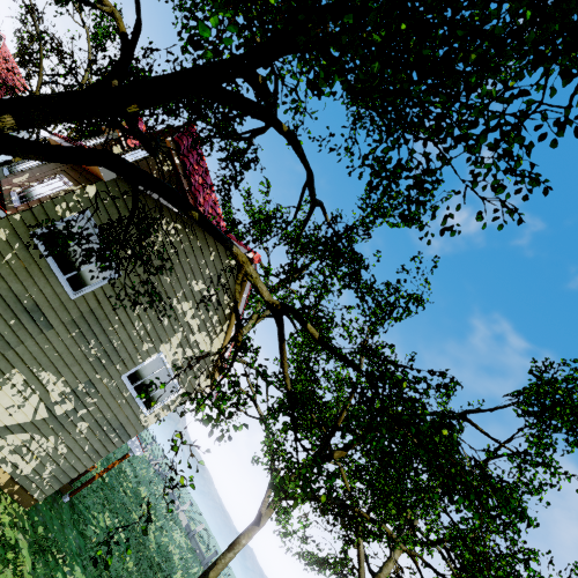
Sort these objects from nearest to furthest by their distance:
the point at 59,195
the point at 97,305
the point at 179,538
1. the point at 59,195
2. the point at 97,305
3. the point at 179,538

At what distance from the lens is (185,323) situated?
11774 mm

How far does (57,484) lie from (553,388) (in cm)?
1810

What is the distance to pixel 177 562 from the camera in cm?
2795

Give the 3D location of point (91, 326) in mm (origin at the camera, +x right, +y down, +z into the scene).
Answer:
(-5500, 1020, 9866)

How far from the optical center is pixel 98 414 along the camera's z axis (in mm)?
11054

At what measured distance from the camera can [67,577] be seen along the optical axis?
1102cm

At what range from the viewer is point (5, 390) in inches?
357

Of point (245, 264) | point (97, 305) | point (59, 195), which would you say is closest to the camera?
point (245, 264)

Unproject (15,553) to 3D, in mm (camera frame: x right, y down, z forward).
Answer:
(-6959, 6654, 9098)

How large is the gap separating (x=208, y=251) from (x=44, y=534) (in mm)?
9982

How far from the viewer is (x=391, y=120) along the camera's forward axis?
16.9ft

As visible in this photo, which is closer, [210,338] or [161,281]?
[161,281]

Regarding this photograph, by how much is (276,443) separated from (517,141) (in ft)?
62.0

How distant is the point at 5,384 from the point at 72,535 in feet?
24.5

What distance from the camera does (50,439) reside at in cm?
1035

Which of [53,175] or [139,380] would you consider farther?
[139,380]

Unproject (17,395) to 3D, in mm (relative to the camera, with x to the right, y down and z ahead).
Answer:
(-7189, 2800, 9326)

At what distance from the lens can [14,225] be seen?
25.8 ft

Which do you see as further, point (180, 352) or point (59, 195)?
point (180, 352)

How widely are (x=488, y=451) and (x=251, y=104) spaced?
1978 cm

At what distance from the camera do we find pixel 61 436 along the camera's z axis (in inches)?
415

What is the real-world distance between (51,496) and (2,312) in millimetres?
8495
